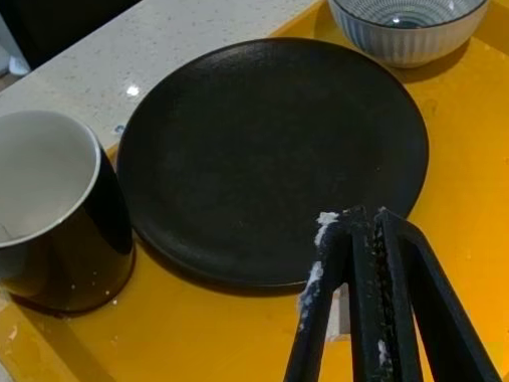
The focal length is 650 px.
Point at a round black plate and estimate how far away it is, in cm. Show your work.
Position in the image: (276, 134)
Edges: (145, 239), (390, 75)
Size in pixels = √((390 - 145)² + (239 - 75)²) = 295 px
True size ≈ 20.5 cm
Distance = focal length × true size / size in pixels = 650 × 20.5 / 295 = 45.2 cm
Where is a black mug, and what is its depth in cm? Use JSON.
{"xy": [22, 196], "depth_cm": 37.5}
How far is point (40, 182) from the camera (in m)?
0.37
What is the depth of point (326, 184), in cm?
42.2
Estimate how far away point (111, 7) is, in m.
1.85
